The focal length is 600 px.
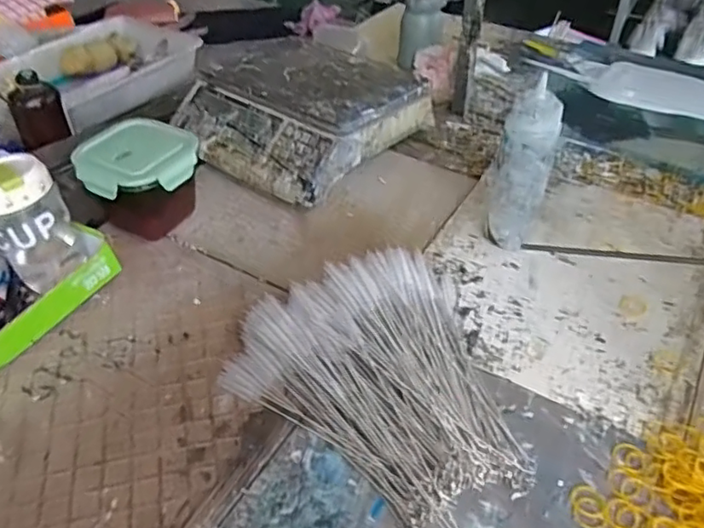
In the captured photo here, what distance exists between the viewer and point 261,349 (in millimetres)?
637

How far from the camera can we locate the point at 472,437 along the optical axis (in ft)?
1.78

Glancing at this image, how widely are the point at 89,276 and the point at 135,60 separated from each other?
711 millimetres

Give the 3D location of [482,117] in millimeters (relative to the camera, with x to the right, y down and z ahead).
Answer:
(229, -258, 1050)

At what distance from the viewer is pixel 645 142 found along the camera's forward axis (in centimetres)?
97.0

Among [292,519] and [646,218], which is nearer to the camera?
[292,519]

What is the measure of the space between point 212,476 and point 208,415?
0.07m

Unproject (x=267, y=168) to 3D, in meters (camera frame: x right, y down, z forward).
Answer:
(-0.118, -0.133, 0.832)

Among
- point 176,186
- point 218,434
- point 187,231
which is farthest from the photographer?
point 187,231

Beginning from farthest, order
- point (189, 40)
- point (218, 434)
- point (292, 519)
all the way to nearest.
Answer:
1. point (189, 40)
2. point (218, 434)
3. point (292, 519)

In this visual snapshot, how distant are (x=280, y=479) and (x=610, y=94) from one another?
901 mm

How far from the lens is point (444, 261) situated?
2.502 ft

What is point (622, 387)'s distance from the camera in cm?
62.3

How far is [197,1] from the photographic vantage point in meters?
1.63

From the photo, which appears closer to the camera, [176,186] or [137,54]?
[176,186]

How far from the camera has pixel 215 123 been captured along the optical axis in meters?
0.89

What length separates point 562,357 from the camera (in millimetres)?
652

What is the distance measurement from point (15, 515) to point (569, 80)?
1.06 m

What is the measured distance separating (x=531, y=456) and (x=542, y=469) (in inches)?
0.57

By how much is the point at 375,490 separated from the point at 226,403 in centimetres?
17.5

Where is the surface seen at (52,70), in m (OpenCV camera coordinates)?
(-0.567, -0.367, 1.134)

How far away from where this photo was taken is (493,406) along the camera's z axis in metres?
0.60

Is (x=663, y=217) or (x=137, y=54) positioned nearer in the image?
(x=663, y=217)
